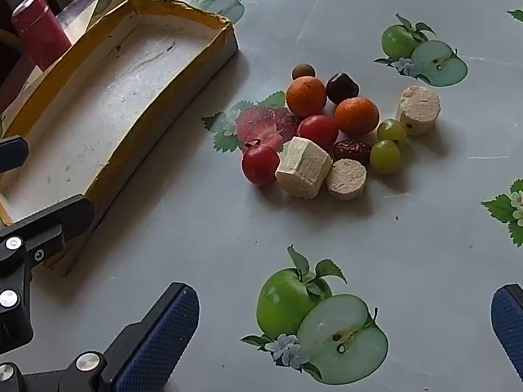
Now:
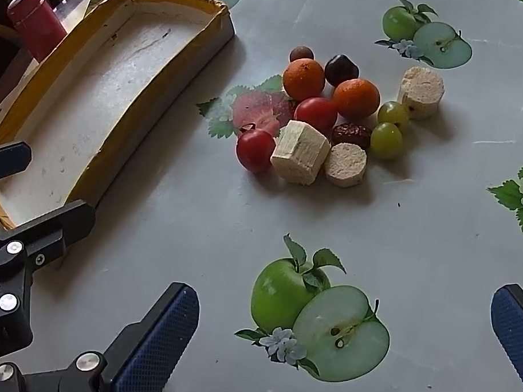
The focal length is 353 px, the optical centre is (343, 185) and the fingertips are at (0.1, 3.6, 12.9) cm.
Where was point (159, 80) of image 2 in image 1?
[166, 94]
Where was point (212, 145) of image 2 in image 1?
[217, 159]
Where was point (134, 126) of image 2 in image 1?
[140, 139]
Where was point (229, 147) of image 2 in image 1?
[234, 162]
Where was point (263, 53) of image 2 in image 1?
[265, 69]
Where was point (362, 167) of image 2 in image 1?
[362, 182]
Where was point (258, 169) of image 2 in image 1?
[262, 183]
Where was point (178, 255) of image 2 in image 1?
[183, 264]
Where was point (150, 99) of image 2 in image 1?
[157, 113]
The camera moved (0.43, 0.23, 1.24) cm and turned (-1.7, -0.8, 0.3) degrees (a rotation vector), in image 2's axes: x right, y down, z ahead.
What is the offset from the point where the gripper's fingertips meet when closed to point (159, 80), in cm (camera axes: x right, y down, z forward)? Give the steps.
In image 1: (166, 94)
Lens distortion: too large to triangulate
Depth by eye ~ 26.3 cm
Right of the camera ~ -15.7 cm
Down from the camera ~ -8.9 cm
From the fingertips = (right, down, depth) - fingertips = (-15.7, -8.9, 26.3) - (0.1, 3.6, 12.9) = (-15.8, -12.5, 13.4) cm
Between the fingers? no
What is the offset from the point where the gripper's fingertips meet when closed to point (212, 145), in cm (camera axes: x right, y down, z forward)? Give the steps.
In image 1: (217, 159)
Lens distortion: too large to triangulate
Depth by eye ~ 27.7 cm
Right of the camera ~ -10.9 cm
Down from the camera ~ -3.3 cm
From the fingertips = (right, down, depth) - fingertips = (-10.9, -3.3, 27.7) - (0.1, 3.6, 12.9) = (-11.0, -6.9, 14.8) cm
Between the fingers? no
